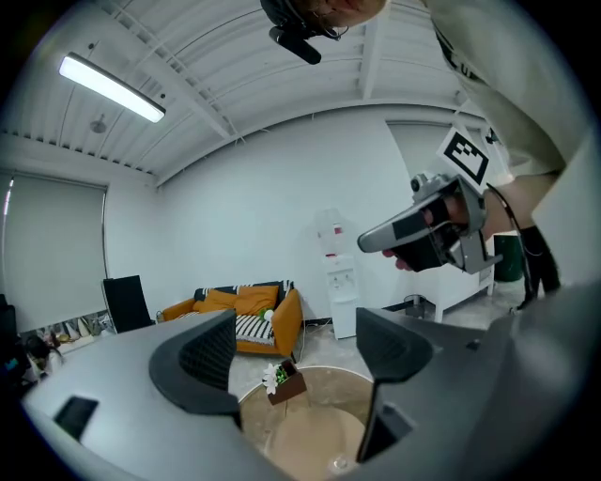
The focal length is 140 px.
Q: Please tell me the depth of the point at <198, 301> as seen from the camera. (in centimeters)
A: The point at <198, 301> sits about 184.2 cm away.
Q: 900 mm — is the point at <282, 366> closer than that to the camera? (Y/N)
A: Y.
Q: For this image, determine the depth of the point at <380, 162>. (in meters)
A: 1.536 m, roughly.
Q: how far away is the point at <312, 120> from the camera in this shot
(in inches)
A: It's 66.2 in away.
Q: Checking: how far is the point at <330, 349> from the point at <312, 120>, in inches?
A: My estimate is 112.7 in.
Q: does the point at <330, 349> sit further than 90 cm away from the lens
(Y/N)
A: Y.
